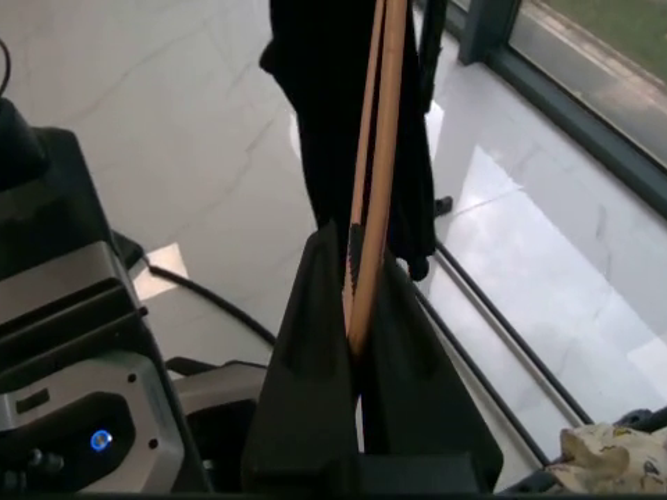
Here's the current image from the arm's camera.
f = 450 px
Input: Roughly how far is pixel [488, 357] from pixel [557, 253] in the actual scene in centimeters? No need to be exact. Answer in a sentence.
Output: I get 36 cm.
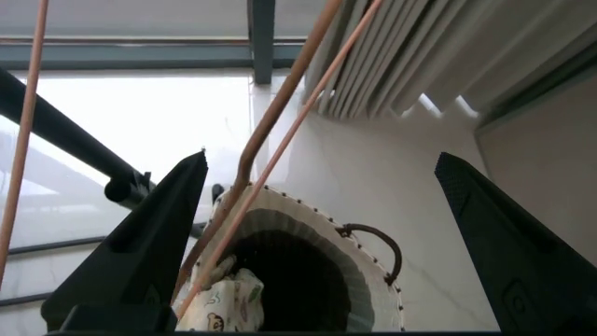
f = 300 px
Input: Roughly how far is pixel [459, 29] from pixel [414, 127] in the actual scene in centimeters? No need to be exact. Answer in a sentence.
Output: I get 44 cm.
